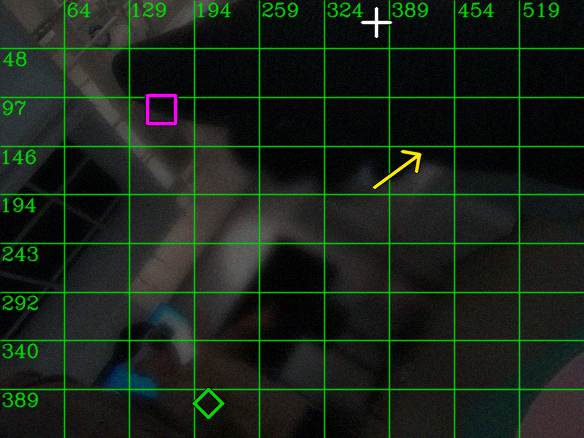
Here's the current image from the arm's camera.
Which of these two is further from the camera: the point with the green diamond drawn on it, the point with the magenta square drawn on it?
point with the green diamond drawn on it
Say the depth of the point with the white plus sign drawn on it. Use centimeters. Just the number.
6.6
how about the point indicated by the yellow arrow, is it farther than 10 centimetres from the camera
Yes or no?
No.
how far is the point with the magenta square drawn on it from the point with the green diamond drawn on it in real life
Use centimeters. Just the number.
110.5
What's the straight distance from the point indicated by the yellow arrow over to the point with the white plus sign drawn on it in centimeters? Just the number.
2.5
